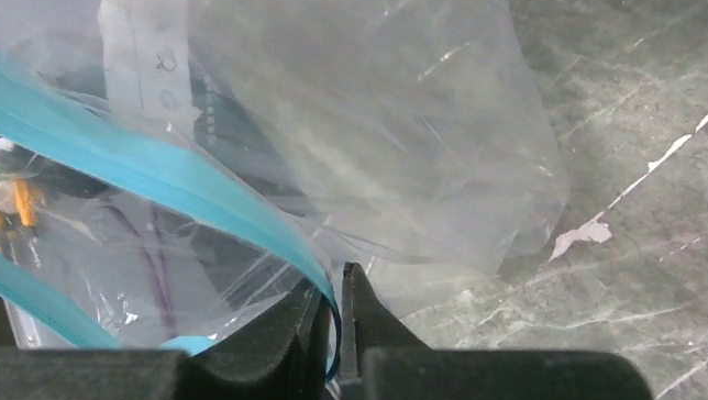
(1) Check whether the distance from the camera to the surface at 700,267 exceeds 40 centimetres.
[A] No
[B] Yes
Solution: A
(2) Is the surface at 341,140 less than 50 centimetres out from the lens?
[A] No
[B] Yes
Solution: B
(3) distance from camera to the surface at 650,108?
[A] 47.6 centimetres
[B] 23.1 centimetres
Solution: B
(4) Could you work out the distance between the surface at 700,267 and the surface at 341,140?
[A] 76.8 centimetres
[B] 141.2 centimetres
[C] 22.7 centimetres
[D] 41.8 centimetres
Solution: C
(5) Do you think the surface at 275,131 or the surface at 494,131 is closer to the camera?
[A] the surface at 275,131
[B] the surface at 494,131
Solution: B
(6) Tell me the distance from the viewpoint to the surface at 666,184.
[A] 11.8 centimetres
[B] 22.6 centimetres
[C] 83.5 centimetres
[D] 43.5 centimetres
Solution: B
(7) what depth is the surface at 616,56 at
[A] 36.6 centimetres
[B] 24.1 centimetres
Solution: B
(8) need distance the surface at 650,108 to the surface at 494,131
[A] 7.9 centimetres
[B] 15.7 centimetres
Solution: A
